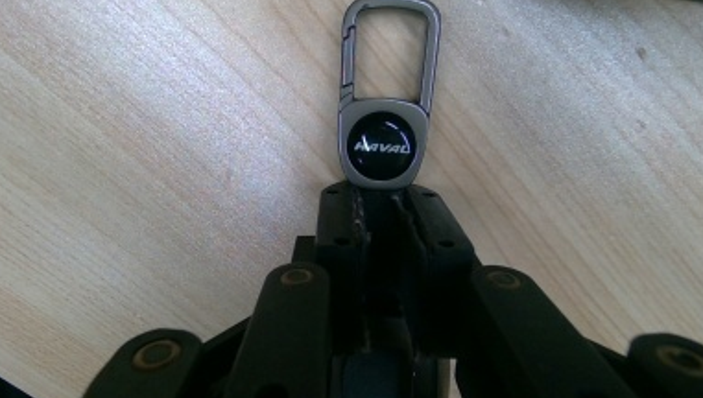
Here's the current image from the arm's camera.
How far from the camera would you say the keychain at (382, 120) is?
About 0.079 meters
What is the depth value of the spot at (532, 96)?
About 0.097 meters
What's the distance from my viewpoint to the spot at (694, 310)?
About 0.117 meters
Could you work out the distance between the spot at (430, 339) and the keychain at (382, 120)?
About 0.043 meters
